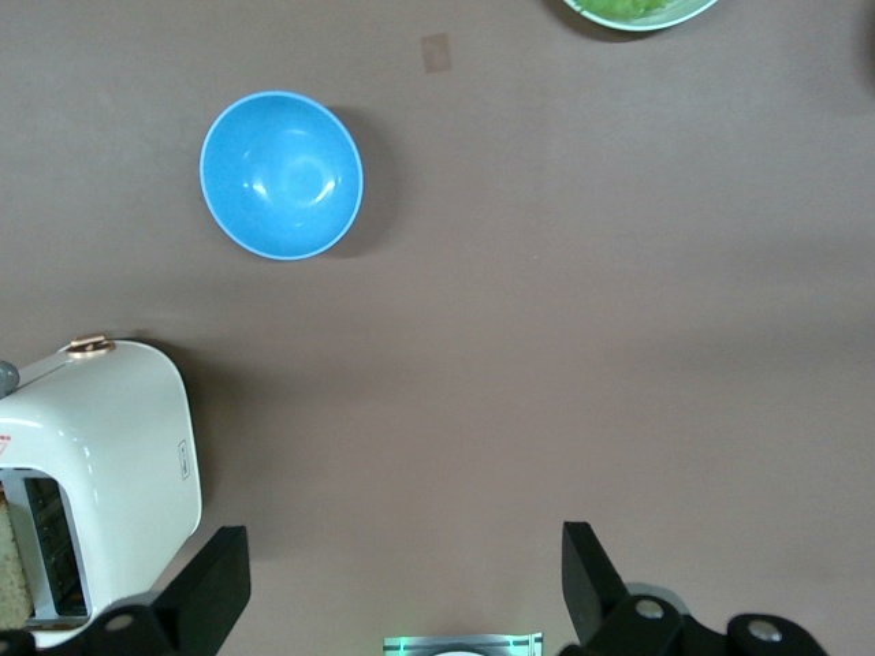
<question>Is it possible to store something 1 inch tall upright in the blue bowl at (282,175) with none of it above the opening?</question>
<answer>yep</answer>
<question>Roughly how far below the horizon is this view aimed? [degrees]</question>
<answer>approximately 74°</answer>
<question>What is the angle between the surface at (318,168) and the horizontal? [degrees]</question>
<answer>approximately 4°</answer>
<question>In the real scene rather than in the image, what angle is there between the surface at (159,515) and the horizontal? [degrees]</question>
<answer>approximately 88°</answer>
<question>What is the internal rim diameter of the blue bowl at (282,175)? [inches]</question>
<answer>approximately 5 inches</answer>
